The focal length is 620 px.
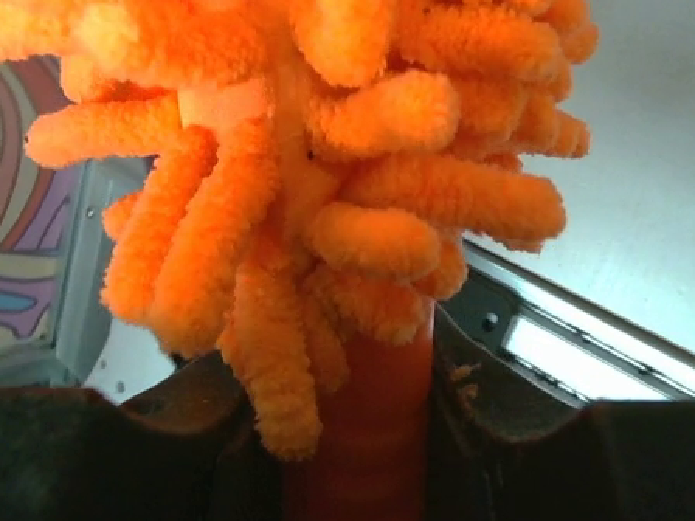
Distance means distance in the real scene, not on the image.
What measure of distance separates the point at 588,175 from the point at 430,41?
24.5 cm

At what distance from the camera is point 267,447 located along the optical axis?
7.8 centimetres

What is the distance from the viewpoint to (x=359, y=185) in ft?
0.258

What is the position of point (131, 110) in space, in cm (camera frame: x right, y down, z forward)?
(-2.8, -1.9, 7.9)

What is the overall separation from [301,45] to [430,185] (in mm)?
23

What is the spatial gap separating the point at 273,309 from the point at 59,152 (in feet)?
0.118

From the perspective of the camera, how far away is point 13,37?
70 mm

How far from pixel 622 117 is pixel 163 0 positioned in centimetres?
26.5

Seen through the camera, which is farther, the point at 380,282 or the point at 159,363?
the point at 159,363

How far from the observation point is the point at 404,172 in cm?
7.7

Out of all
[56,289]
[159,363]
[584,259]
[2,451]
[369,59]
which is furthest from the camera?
[56,289]

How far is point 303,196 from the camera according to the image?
78 mm

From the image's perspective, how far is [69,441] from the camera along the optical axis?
0.036 meters

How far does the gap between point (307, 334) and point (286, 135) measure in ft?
0.087

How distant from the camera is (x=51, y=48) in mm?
72

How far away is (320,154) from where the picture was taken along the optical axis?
0.077 meters

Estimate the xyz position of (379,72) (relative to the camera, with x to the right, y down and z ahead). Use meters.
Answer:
(0.004, -0.022, 0.071)

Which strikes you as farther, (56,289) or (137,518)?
(56,289)

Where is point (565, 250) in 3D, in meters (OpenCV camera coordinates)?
(0.109, -0.005, 0.305)

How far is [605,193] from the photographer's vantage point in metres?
0.290

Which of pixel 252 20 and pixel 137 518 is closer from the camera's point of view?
pixel 137 518

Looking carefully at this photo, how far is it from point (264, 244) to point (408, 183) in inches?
0.78

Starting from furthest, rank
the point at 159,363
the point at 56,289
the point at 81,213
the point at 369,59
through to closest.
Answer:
the point at 56,289 → the point at 81,213 → the point at 159,363 → the point at 369,59
